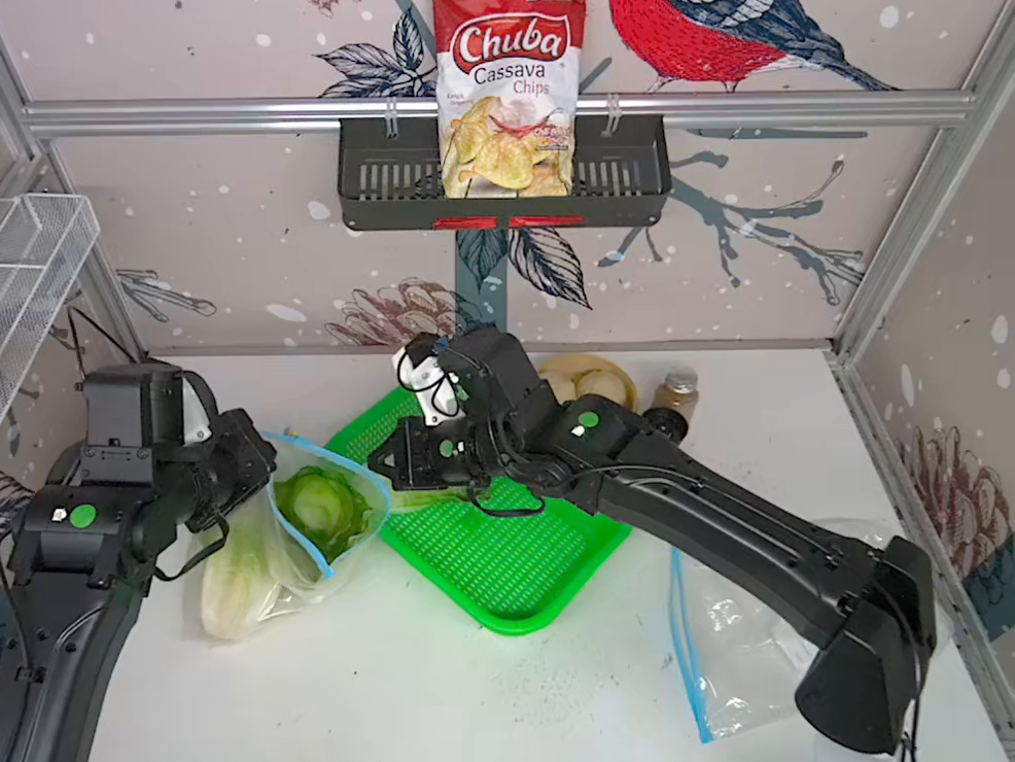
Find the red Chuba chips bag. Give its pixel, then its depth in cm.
(510, 54), 86.2 cm
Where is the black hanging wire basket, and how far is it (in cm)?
(389, 169), 96.6 cm
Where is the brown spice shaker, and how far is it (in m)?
(679, 391), 1.044 m
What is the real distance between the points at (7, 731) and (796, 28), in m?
1.05
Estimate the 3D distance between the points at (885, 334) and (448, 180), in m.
0.76
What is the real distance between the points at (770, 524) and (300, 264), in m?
0.86
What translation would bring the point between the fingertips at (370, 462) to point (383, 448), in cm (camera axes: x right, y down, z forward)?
1.6, -1.6, -2.3
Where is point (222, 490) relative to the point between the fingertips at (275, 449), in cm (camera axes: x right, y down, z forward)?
-1.4, 2.7, -12.1
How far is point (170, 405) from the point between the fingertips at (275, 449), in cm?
19.9
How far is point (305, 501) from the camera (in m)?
0.82
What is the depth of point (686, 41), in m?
0.93
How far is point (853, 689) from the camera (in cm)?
46.8
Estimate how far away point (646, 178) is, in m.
0.95
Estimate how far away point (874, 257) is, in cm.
115.0
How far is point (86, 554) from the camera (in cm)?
45.4
